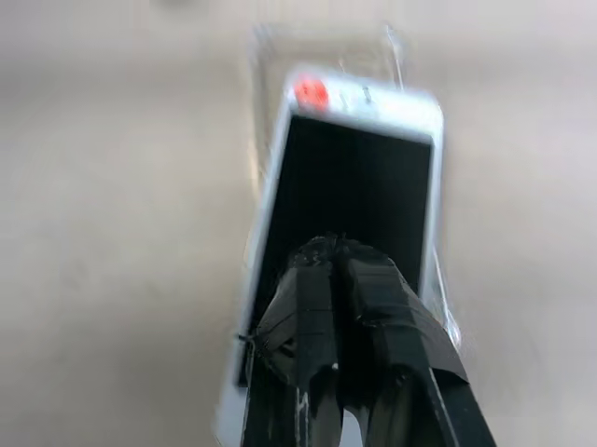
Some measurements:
depth of the spot at pixel (x=101, y=284) 114mm
Between the spot at pixel (x=204, y=151) and the spot at pixel (x=29, y=354), what's the distance? 82mm
From the viewpoint of this shot, is the spot at pixel (x=341, y=233) under 90mm away? Reply YES or NO. NO
Distance of the spot at pixel (x=179, y=57) from the lens? 135mm
Along the viewing direction, how far away is the spot at pixel (x=29, y=354)? 107mm
